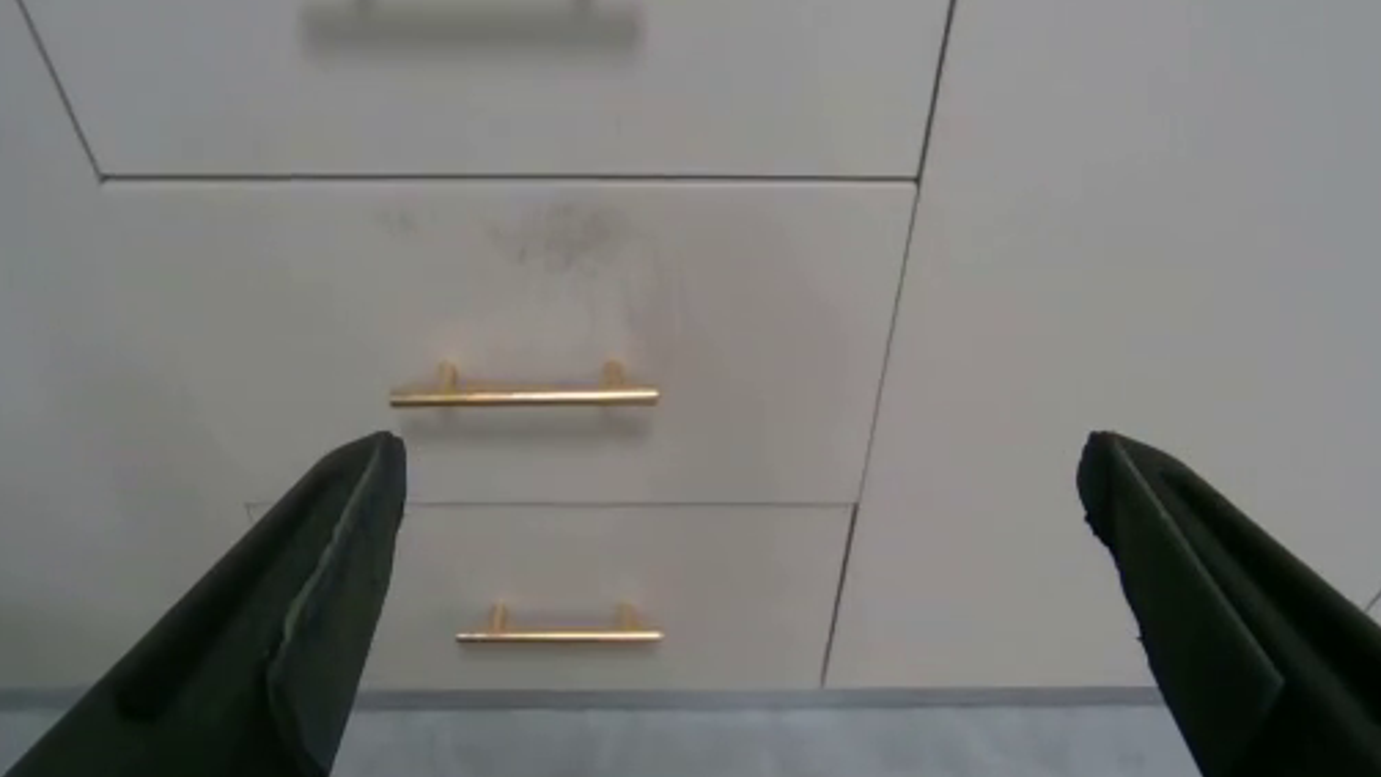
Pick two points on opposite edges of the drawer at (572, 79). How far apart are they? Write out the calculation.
Physical size ≈ 39.1 cm
Edges: (59, 79), (934, 79)
Apparent size = 934 − 59 = 875 px
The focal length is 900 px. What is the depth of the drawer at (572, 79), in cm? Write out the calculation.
Distance from the camera = focal length × physical size ÷ apparent size = 900 × 39.1 ÷ 875 = 40.2 cm
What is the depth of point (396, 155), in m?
0.423
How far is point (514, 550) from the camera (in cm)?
62.8
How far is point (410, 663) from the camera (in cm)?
73.4
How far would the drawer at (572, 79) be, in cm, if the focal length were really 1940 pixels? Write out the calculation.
Distance from the camera = focal length × physical size ÷ apparent size = 1940 × 39.1 ÷ 875 = 86.7 cm
